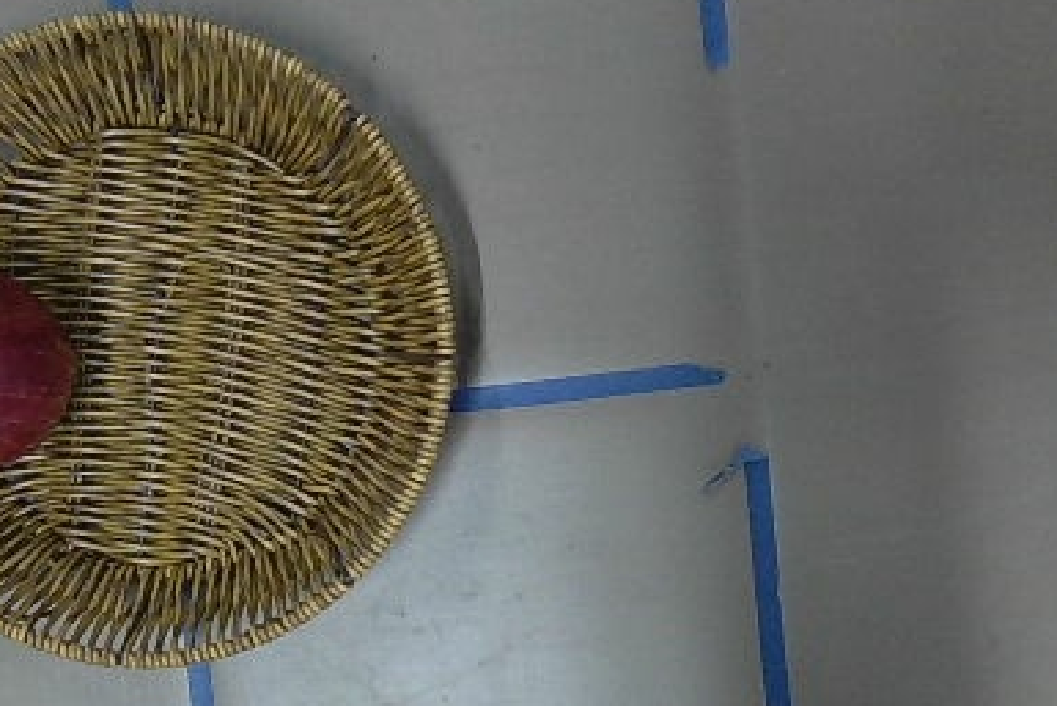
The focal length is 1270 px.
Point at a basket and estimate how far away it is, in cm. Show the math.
Location: (223, 234)
Endpoints: (137, 15), (137, 666)
Span in the image = 666 - 15 = 651 px
True span ~ 25.0 cm
Depth = focal length * true span / span in the image = 1270 * 25.0 / 651 = 48.8 cm
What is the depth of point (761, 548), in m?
0.52
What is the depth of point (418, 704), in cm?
52.8
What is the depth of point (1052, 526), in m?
0.51
